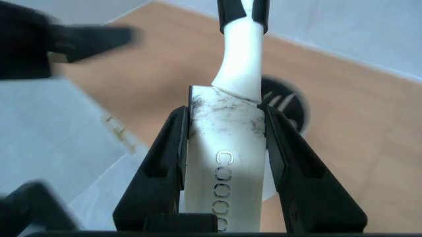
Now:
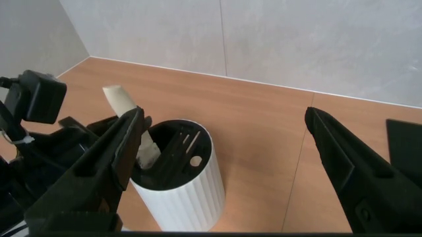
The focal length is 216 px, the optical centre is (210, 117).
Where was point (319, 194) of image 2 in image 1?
[408, 194]
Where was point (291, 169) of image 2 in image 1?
[375, 158]
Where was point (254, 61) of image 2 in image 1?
[349, 25]
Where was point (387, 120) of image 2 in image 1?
out of view
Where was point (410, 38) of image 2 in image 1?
out of view
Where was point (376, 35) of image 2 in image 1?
out of view
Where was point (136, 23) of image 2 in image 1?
out of view
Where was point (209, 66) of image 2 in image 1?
[288, 25]
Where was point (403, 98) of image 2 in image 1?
out of view
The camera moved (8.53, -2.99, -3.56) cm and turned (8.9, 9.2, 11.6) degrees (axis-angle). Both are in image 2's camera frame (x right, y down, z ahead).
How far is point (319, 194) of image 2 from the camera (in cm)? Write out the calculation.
Match in image 1: (408, 194)
Lens distortion: small
Without the rotation = (408, 194) rotated by (-8.9, -9.2, -11.6) degrees = (373, 185)
Shift in x = 373 - 319 = 54 px
Pixels from centre = 373 - 210 = 163 px
Depth = (focal length · move right - pixels from centre · move ahead) / shift = (216 · 8.53 - 163 · (-3.56)) / 54 = (1842.48 - (-580.28)) / 54 = 2422.76 / 54 = 44.9 cm
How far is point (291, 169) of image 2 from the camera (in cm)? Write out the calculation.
Match in image 1: (375, 158)
Lens distortion: small
Without the rotation = (375, 158) rotated by (-8.9, -9.2, -11.6) degrees = (337, 159)
Shift in x = 337 - 291 = 46 px
Pixels from centre = 337 - 210 = 127 px
Depth = (focal length · move right - pixels from centre · move ahead) / shift = (216 · 8.53 - 127 · (-3.56)) / 46 = (1842.48 - (-452.12)) / 46 = 2294.6 / 46 = 49.9 cm
